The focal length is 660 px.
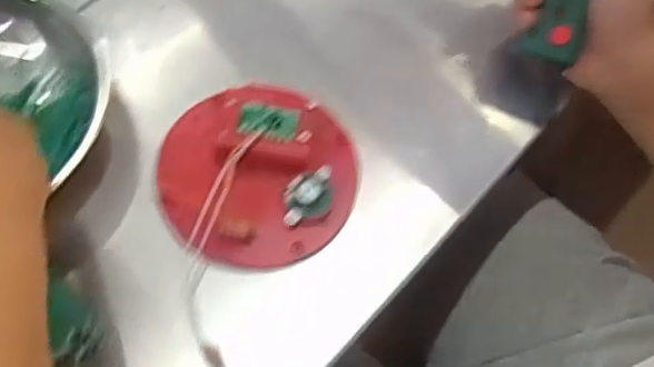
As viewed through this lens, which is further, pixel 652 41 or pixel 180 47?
pixel 180 47

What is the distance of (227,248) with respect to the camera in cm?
38.8

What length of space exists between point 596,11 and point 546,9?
1.18 inches

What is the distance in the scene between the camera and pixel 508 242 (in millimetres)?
523

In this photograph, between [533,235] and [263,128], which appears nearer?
[263,128]

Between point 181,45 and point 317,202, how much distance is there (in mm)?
178

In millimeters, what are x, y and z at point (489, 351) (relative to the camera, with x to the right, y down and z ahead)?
(126, 130, 509)

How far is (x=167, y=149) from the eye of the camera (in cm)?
41.7

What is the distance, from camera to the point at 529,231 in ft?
1.732

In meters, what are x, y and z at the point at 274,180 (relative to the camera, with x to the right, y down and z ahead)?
(-0.032, -0.002, 0.401)

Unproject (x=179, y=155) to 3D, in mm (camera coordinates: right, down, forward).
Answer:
(-92, -18, 412)

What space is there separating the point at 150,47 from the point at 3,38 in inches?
3.76

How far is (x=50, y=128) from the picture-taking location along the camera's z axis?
1.377 ft

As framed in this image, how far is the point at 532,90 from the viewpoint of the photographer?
1.434 feet

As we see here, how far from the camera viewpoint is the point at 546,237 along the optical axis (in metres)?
0.529

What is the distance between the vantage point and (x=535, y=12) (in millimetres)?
418

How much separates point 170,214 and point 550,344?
29.7cm

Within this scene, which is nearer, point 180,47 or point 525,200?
point 180,47

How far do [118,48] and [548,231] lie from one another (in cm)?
35.9

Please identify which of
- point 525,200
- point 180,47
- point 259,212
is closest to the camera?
point 259,212

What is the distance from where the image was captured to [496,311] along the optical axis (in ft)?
1.685

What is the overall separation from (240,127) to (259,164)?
1.00 inches

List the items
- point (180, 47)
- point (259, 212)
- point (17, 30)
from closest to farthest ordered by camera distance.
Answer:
point (259, 212) → point (17, 30) → point (180, 47)
